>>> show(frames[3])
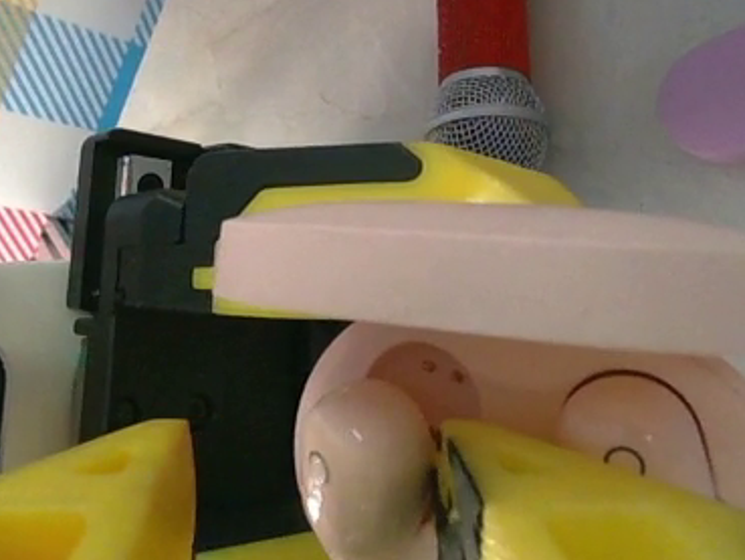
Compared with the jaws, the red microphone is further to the right in the image.
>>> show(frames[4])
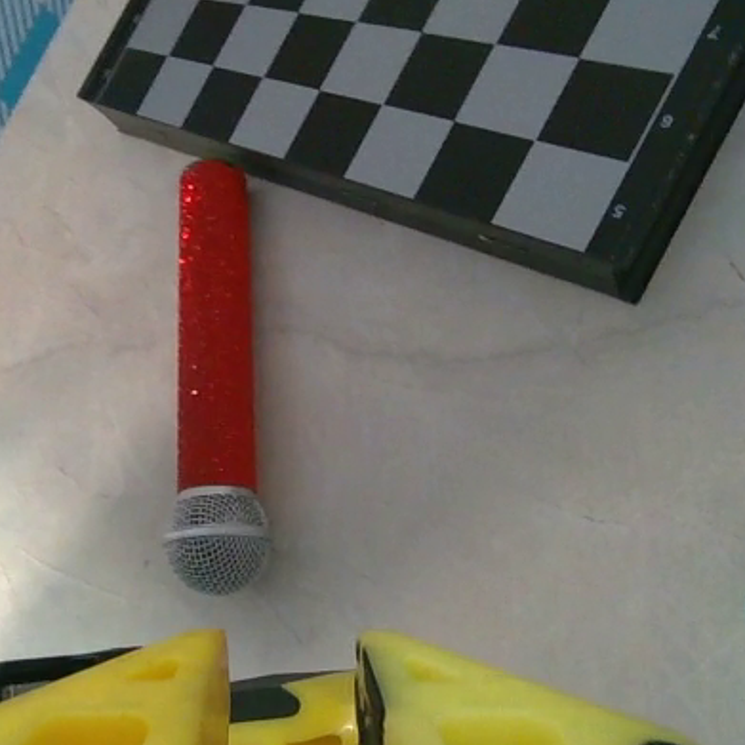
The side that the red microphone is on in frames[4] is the left.
